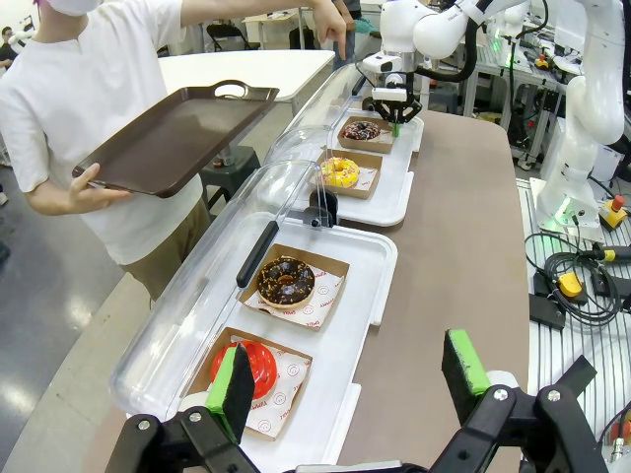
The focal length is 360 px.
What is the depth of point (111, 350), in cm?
147.2
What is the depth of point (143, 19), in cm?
55.8
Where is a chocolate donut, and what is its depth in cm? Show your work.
Position in the image: (286, 281)
Endpoints: (257, 282), (314, 282)
Size in the image = 314 - 257 = 57 px
Physical size ≈ 8.9 cm
Distance = focal length · physical size / size in the image = 360 · 8.9 / 57 = 56.2 cm
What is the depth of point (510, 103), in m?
2.027
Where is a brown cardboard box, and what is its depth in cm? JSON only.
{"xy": [371, 162], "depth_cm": 79.9}
